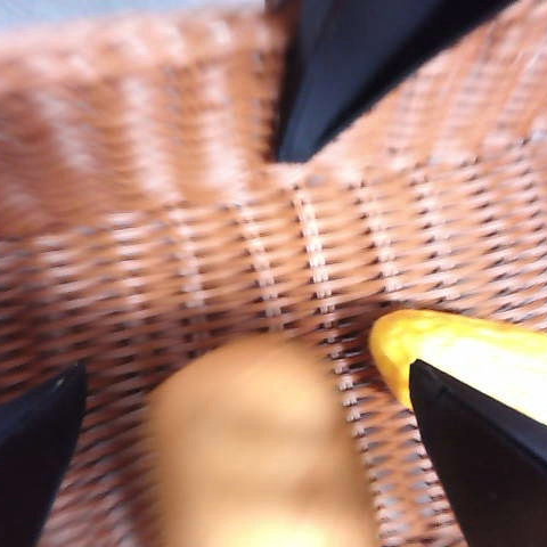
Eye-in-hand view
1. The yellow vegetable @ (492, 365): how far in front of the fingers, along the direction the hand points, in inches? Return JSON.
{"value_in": 1}
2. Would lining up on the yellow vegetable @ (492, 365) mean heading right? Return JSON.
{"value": true}
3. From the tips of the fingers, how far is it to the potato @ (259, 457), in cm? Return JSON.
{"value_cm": 2}
